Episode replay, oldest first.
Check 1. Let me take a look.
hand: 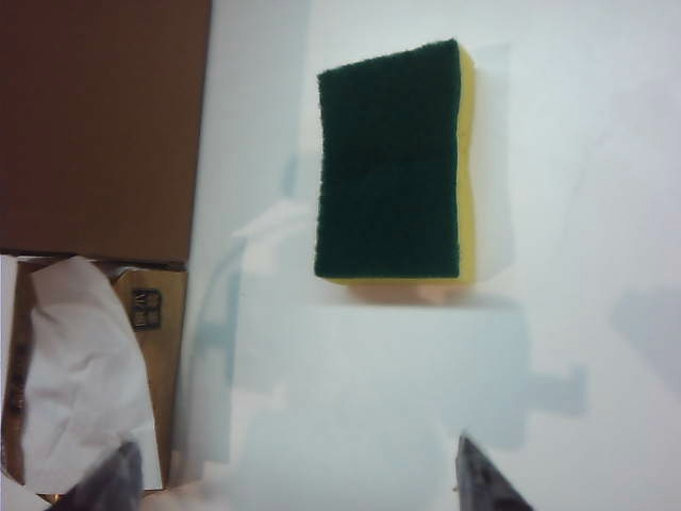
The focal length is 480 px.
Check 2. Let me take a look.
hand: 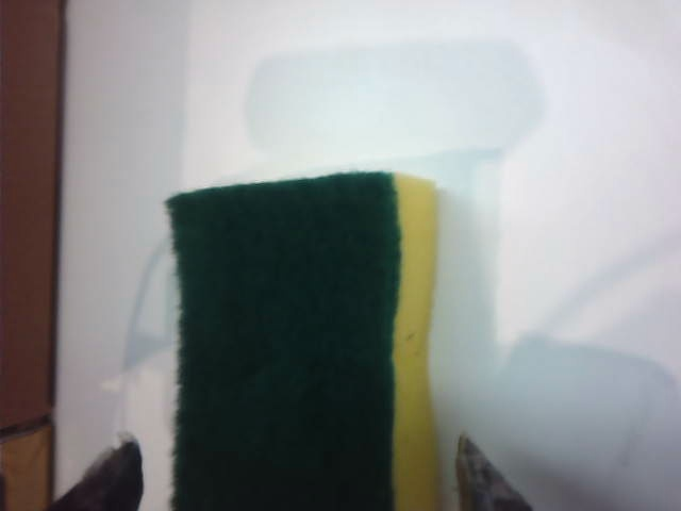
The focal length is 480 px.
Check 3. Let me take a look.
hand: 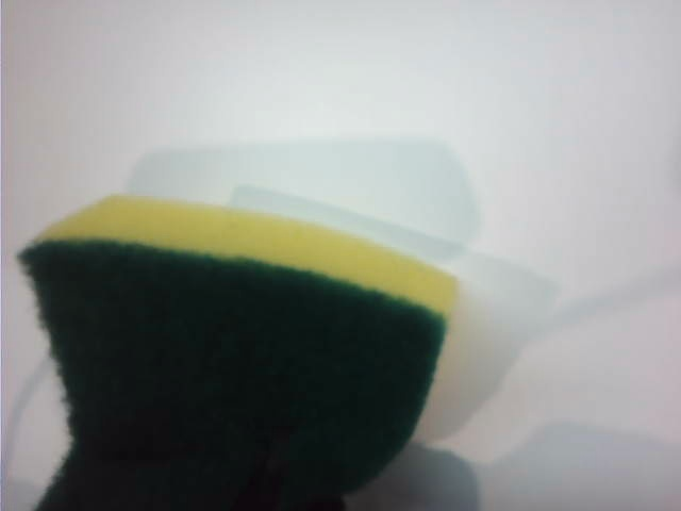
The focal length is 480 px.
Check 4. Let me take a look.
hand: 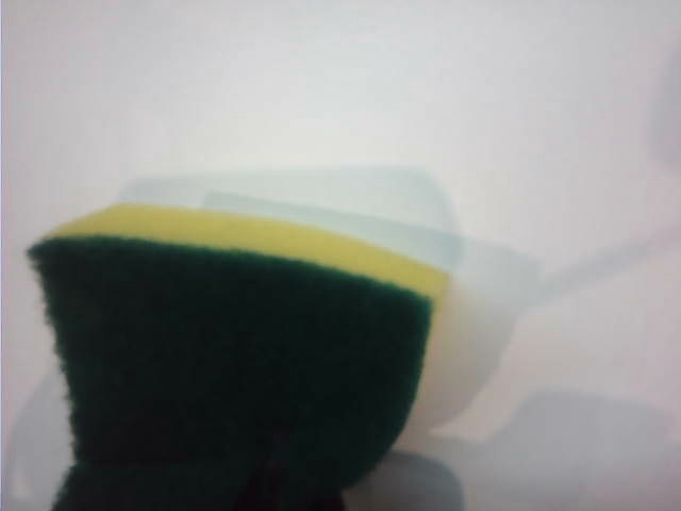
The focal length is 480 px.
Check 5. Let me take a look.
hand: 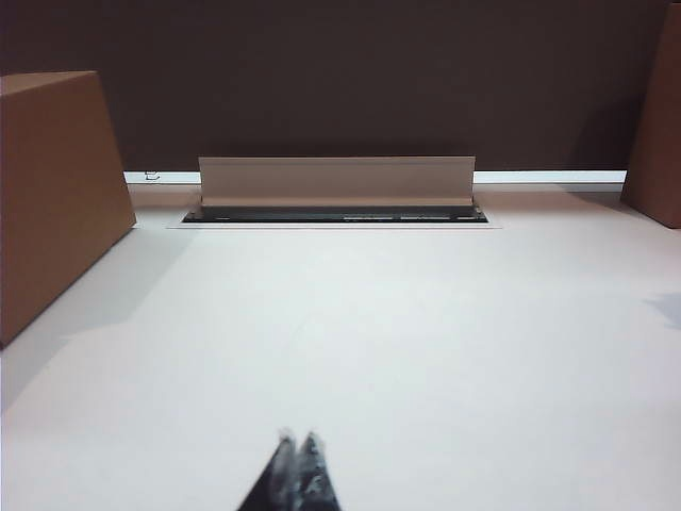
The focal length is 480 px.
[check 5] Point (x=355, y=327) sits 0.40 m from the camera.
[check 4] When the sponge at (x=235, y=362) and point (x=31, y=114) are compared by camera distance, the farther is point (x=31, y=114).
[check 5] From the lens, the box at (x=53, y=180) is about 0.43 m away.
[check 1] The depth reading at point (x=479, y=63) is 0.23 m.
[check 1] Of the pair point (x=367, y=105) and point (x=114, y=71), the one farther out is point (x=114, y=71).
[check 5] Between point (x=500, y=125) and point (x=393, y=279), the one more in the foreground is point (x=393, y=279).
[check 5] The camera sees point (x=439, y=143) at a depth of 0.67 m.
